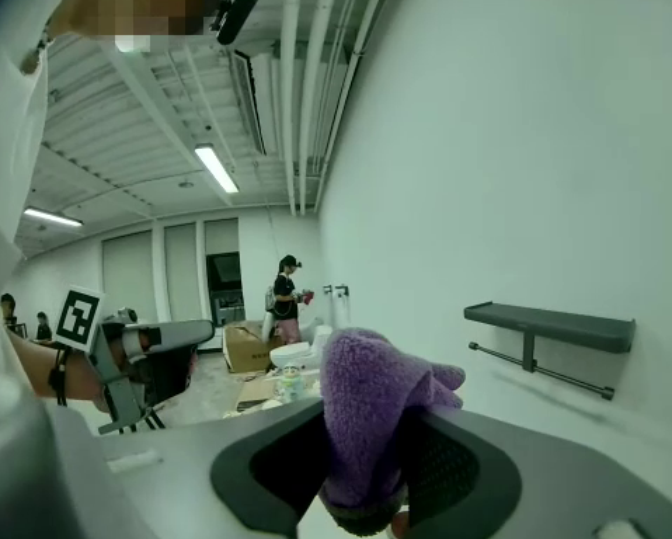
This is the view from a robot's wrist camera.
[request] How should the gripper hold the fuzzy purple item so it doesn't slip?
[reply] Close the jaws firmly around its thick middle, since it is soft and can be squeezed without harm.
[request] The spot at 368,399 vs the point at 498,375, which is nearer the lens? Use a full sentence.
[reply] Of the spot at 368,399 and the point at 498,375, the lower depth value goes to the spot at 368,399.
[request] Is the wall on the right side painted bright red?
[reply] No, the wall on the right is a pale, whitish color.
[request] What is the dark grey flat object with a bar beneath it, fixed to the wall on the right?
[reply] A wall-mounted shelf with a rail
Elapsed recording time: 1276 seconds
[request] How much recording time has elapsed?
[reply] The elapsed recording time is 1276 seconds.
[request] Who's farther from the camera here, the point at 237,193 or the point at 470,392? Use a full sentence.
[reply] Comparing how far the point at 237,193 and the point at 470,392 are from the camera, the farther is the point at 237,193.
